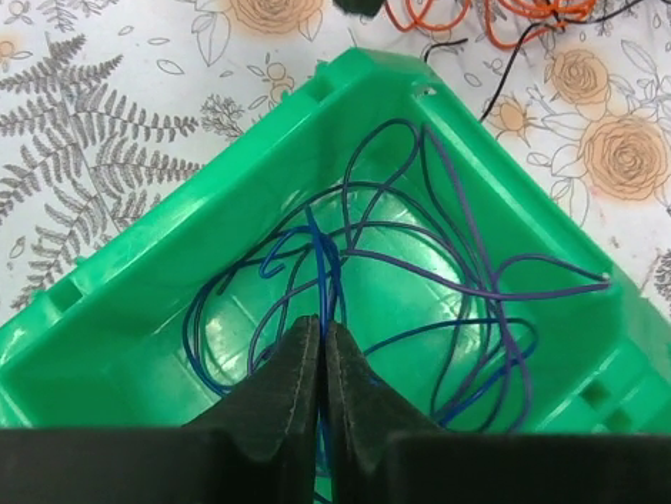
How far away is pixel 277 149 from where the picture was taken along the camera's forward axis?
0.156 m

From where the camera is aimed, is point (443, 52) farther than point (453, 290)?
Yes

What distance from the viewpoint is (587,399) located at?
0.146m

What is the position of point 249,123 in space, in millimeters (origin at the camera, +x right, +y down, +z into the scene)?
(-37, -55, 240)

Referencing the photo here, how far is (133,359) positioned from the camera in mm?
215

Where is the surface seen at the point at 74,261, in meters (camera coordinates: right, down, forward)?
(-0.106, 0.004, 0.225)

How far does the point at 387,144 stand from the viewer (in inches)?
8.53

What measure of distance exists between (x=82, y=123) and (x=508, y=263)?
0.183 meters

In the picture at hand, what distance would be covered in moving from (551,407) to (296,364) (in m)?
0.078

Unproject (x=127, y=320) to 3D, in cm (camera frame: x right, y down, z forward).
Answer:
(-6.7, 2.2, 17.9)

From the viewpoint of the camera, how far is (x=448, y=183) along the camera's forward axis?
20.8cm

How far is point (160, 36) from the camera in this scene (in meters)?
0.245

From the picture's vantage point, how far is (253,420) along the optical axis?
0.261 ft

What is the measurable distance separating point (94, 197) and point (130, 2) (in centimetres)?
9.0

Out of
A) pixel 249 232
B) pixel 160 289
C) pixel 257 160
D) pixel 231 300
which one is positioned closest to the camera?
pixel 257 160

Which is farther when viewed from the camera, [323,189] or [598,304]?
[323,189]

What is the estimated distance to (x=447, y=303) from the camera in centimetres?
22.6

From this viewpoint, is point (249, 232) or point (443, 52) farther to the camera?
point (443, 52)

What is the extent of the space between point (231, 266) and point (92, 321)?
0.072m

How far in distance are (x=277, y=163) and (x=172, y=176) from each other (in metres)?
0.088

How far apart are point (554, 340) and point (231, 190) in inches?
4.41

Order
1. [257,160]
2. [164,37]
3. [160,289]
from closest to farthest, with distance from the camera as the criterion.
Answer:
[257,160], [160,289], [164,37]

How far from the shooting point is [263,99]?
242 millimetres
